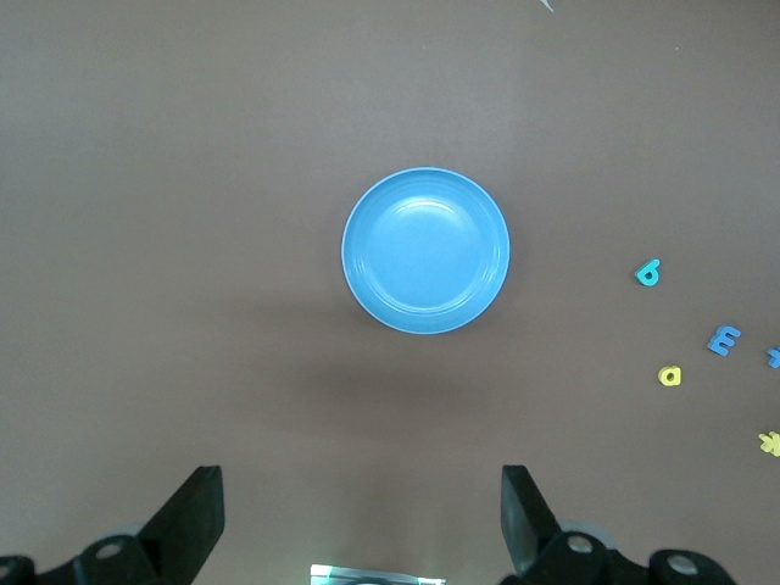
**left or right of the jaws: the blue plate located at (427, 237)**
right

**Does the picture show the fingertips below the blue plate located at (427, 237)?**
yes

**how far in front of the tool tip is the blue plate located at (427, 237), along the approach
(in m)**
0.415

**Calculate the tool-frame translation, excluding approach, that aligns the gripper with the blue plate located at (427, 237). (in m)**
0.050 to the right, 0.099 up

